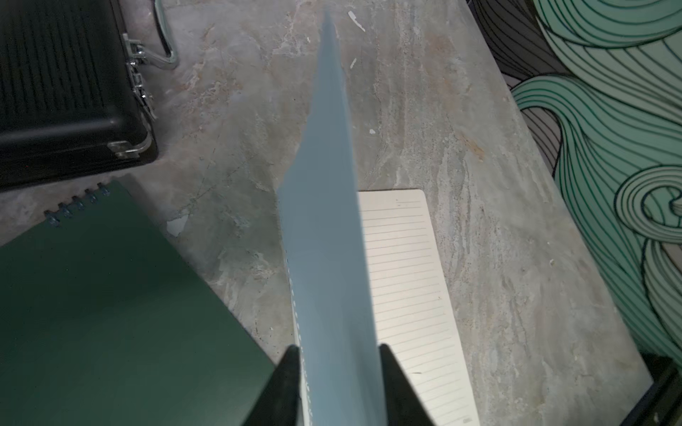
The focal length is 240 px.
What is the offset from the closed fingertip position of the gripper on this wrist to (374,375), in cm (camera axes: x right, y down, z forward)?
(1.3, 0.2, -1.2)

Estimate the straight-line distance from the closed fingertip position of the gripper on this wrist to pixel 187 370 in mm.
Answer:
168

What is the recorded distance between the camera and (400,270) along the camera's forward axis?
0.897ft

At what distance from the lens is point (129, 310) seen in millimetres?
190

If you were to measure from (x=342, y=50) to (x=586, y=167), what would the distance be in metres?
0.438

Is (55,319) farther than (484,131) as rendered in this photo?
No

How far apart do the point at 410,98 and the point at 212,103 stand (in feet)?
0.866

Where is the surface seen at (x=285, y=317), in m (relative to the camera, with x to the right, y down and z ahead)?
(-0.048, 0.090, 0.225)

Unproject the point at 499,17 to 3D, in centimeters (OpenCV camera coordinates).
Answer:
(31.9, -36.5, 46.8)

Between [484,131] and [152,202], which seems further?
[484,131]

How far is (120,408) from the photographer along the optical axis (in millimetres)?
175

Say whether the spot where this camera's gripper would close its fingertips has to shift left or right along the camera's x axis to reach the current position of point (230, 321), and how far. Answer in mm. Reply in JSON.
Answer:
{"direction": "left", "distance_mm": 93}

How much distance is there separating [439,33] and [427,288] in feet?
1.344

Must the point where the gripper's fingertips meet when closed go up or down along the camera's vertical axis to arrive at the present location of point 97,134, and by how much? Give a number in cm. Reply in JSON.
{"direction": "up", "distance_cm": 10.5}

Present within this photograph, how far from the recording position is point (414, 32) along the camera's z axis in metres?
0.395

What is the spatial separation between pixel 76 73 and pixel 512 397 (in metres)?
0.504

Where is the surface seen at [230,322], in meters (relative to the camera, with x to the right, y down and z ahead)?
(-0.093, 0.088, 0.209)

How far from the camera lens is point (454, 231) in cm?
31.2

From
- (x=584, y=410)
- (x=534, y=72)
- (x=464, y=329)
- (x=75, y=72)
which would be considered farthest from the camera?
(x=534, y=72)

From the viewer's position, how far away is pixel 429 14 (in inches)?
16.61

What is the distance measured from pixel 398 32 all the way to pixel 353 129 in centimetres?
20.5

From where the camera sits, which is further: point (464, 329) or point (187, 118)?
point (464, 329)

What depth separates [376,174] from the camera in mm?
297

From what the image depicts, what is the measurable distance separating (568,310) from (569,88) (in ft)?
1.120

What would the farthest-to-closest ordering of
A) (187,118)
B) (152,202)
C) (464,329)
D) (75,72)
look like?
(464,329)
(187,118)
(152,202)
(75,72)

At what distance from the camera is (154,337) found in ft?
0.625

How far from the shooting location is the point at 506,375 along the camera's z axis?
28.3 centimetres
